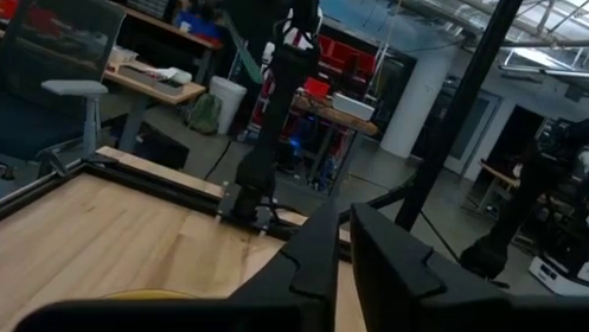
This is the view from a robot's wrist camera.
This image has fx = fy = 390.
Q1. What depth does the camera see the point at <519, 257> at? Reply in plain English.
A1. Seen from the camera, the point at <519, 257> lies at a depth of 409 centimeters.

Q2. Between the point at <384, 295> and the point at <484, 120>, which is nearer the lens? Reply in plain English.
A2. In this photo, of the point at <484, 120> and the point at <384, 295>, the one closer to the camera is the point at <384, 295>.

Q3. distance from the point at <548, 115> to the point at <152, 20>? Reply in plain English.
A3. Measured in 3D, the distance from the point at <548, 115> to the point at <152, 20> is 519 centimeters.

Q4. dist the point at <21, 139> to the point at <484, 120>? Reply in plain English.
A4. Straight-line distance, the point at <21, 139> to the point at <484, 120>: 531 centimeters.

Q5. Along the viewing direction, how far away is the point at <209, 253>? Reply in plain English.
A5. From the viewpoint of this photo, the point at <209, 253> is 76 centimeters away.

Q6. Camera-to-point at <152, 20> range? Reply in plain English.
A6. The range from the camera to the point at <152, 20> is 423 centimeters.

